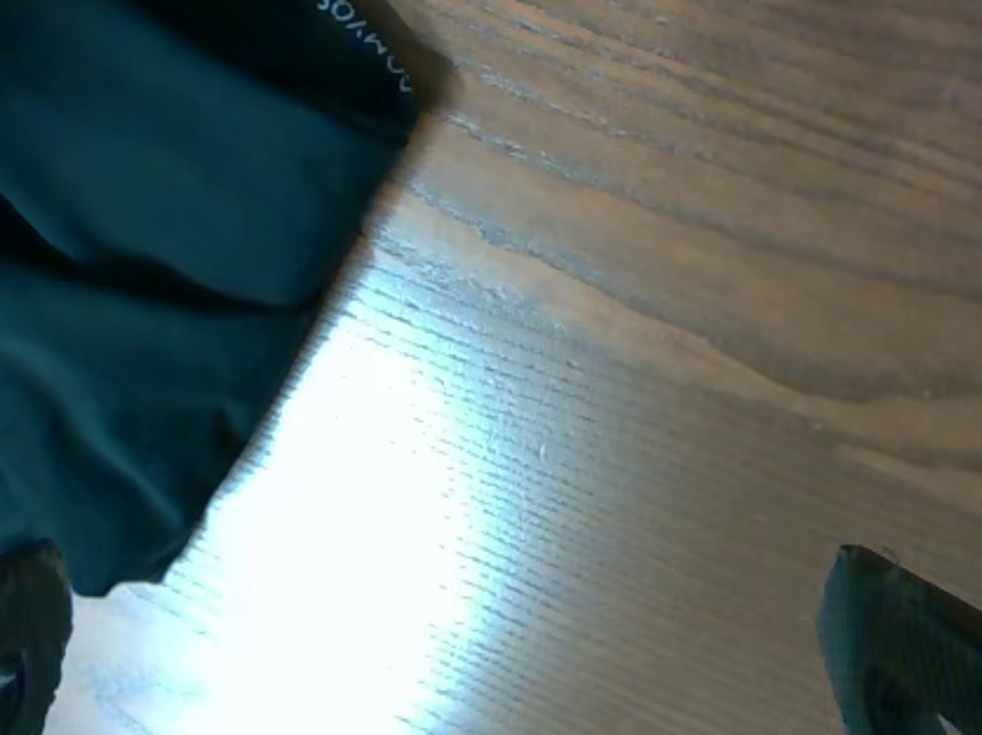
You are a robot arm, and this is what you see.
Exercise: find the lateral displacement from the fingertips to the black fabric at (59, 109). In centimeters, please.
left by 12.5
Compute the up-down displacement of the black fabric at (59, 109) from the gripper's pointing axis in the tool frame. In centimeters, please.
up by 3.3
